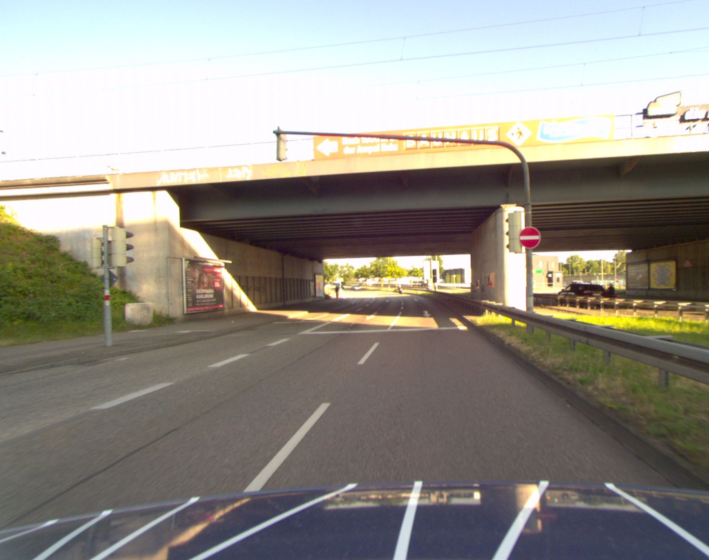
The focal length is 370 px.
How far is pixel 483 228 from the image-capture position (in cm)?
1875

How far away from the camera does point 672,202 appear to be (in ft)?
47.4

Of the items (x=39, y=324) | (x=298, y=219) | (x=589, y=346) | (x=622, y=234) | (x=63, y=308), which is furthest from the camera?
(x=622, y=234)

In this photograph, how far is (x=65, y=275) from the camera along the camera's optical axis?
17885mm

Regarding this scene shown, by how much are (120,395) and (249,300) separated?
777 inches

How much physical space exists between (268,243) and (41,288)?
47.6 ft

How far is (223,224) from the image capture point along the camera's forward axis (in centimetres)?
2127

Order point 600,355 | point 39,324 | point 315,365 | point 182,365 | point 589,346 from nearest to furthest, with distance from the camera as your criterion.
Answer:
point 600,355 < point 589,346 < point 315,365 < point 182,365 < point 39,324

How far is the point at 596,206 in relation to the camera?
15541 mm

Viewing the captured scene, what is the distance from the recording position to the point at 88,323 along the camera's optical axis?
52.0 feet

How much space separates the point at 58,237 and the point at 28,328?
7669mm

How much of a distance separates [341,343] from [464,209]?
8678 mm

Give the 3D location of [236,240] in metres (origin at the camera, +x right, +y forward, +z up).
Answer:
(-7.39, 26.19, 2.54)

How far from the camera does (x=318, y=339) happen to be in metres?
13.5

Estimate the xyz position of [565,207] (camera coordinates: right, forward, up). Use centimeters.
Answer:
(979, 1589, 336)

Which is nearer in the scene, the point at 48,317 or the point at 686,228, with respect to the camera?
the point at 48,317

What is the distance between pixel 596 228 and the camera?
22759mm

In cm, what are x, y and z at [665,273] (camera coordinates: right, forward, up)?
(2870, 3001, 71)

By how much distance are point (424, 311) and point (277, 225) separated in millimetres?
10727

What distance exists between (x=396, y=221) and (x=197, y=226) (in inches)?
431

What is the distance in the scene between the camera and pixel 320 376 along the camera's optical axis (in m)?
7.61

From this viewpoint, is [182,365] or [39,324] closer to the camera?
[182,365]

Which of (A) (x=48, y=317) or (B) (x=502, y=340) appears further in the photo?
(A) (x=48, y=317)
